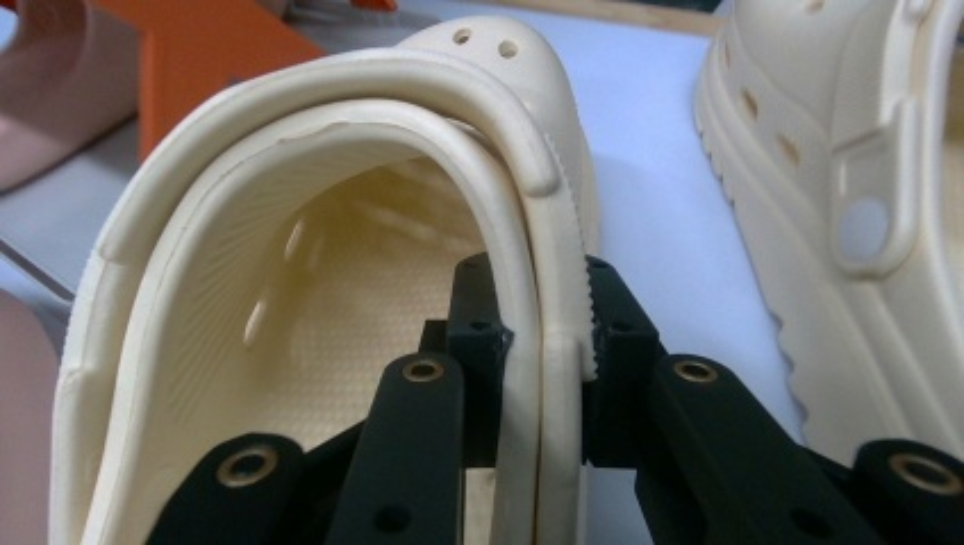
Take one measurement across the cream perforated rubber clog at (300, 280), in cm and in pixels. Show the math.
Physical size ≈ 8.8 cm
Edge pixels: (82, 280), (585, 280)
Apparent size = 585 - 82 = 503 px
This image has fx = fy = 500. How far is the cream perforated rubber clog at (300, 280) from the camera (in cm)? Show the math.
Distance from the camera = focal length * physical size / apparent size = 500 * 8.8 / 503 = 8.7 cm
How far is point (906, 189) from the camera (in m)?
0.111
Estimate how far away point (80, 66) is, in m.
0.272
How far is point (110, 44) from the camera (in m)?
0.275
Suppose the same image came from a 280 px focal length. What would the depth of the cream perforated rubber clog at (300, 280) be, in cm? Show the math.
Distance from the camera = focal length * physical size / apparent size = 280 * 8.8 / 503 = 4.9 cm
